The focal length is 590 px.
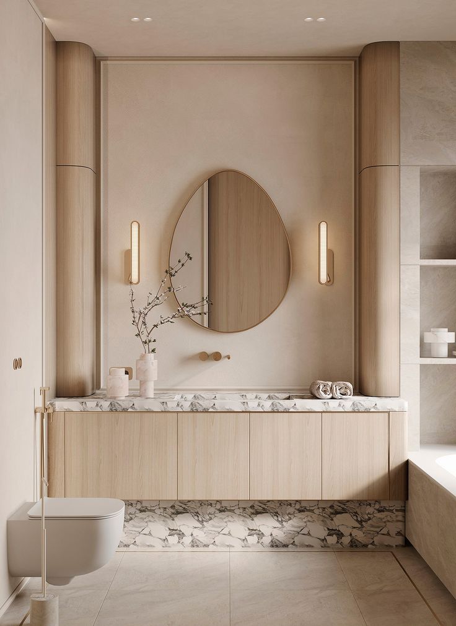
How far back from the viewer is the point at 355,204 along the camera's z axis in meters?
3.36

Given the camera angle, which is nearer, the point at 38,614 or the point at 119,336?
the point at 38,614

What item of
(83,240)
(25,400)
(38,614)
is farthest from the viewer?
(83,240)

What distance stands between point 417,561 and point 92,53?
10.5 ft

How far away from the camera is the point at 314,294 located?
3.38m

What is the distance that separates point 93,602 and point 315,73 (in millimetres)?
2933

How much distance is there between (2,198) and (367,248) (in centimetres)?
187

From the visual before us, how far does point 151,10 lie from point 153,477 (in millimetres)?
2300

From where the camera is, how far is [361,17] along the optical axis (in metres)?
2.89

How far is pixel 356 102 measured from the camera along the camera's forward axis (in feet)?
11.0

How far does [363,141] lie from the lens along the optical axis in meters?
3.23

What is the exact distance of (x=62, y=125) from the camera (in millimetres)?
3152

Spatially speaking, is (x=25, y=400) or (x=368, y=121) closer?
(x=25, y=400)

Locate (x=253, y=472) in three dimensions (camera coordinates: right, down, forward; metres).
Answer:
(0.13, 0.82, 3.01)

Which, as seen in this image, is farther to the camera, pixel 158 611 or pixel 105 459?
pixel 105 459

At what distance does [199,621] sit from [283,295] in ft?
5.63

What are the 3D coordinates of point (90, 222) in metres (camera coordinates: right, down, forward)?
(-0.76, -0.50, 3.24)

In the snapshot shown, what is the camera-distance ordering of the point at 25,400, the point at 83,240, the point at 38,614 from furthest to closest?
the point at 83,240 > the point at 25,400 > the point at 38,614

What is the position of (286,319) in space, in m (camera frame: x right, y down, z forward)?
(0.34, 0.04, 3.38)

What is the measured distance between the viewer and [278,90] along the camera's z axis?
3.35 meters

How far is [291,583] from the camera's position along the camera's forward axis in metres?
2.68

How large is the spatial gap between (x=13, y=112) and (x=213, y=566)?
7.51 ft

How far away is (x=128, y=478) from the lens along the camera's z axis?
300cm
